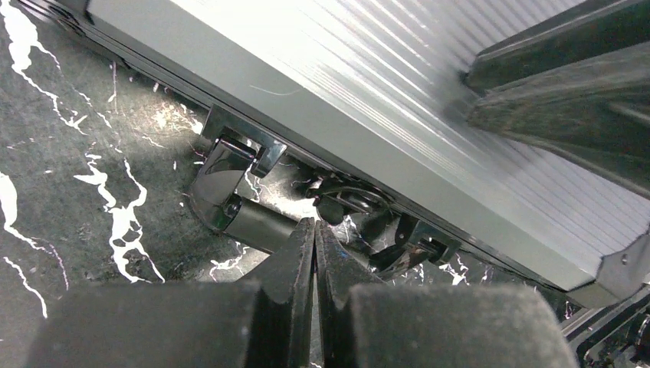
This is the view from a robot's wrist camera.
More than 7 inches between the camera and the surface at [325, 271]? Format: JSON

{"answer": false}

Given the surface at [468, 18] and the surface at [583, 251], return the one closer to the camera. Format: JSON

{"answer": "surface at [468, 18]"}

I'm trying to tell which is farther from the camera, the surface at [89, 79] or the surface at [627, 39]. Format: JSON

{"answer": "surface at [89, 79]"}

From where this photo was taken, how far away is the surface at [84, 55] in inches? Format: JSON

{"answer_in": 6.2}

Camera-to-surface at [139, 82] range in inches? Format: JSON

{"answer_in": 6.6}

